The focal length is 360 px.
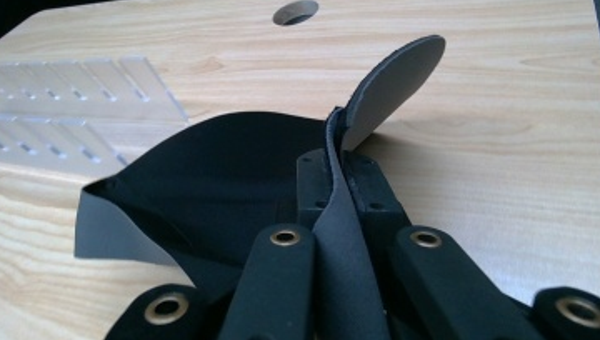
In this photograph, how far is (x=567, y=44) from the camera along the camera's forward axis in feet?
0.792

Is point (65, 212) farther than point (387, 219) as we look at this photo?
Yes

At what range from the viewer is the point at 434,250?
68 mm

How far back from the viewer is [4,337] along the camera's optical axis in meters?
0.215

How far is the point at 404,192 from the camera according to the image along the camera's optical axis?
20.4 centimetres

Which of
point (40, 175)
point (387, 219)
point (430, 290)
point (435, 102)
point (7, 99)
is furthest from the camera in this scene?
point (7, 99)

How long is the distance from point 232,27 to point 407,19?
0.186 m

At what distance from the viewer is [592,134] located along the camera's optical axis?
19.5 cm

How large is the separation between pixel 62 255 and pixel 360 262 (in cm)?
24.8

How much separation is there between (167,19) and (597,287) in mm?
487

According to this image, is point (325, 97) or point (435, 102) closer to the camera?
point (435, 102)

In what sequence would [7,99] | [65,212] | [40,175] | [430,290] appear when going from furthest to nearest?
[7,99] > [40,175] > [65,212] > [430,290]

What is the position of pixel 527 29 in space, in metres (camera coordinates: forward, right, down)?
(0.261, 0.167, -0.103)

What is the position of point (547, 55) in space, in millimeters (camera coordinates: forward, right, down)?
(239, 167, -77)

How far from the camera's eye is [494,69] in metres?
0.245

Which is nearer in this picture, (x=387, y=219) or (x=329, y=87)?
(x=387, y=219)

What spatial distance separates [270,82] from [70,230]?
19.0cm

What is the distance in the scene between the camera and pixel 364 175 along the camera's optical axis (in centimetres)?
9.9

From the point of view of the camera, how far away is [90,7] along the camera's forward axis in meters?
0.569

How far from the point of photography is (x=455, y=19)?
291mm

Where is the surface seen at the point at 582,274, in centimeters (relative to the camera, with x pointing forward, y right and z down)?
(15.4, 12.2, 4.5)

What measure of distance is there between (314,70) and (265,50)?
0.223 ft

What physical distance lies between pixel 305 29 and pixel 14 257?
0.303 metres
